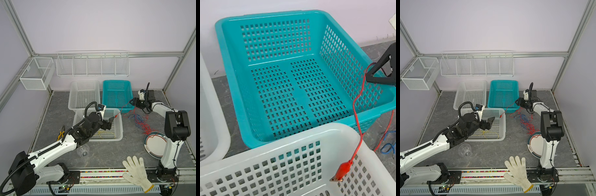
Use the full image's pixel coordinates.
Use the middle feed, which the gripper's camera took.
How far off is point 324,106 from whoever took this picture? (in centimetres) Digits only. 46.4
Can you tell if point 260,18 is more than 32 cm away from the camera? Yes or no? Yes
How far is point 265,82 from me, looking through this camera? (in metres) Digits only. 0.522
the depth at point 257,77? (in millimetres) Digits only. 536
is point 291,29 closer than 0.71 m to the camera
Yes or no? Yes
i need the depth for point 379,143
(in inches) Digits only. 15.4
